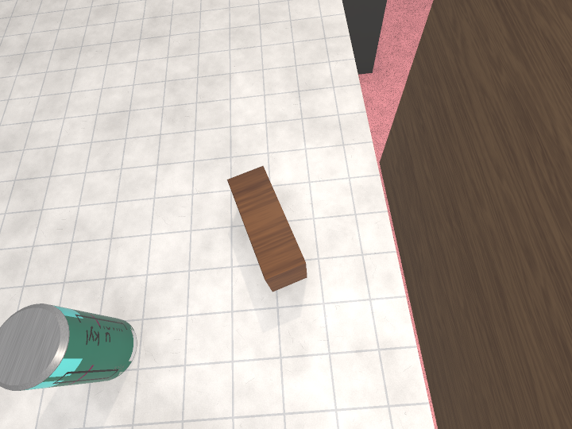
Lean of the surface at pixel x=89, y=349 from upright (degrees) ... 0 deg
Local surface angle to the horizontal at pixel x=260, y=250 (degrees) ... 0 deg
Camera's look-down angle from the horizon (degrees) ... 66 deg
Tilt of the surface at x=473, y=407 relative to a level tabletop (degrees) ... 90 deg
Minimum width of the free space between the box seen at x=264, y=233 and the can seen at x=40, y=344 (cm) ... 16.1 centimetres
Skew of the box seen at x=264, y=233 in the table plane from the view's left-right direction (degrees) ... 68 deg
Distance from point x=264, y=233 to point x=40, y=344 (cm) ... 20.9 centimetres
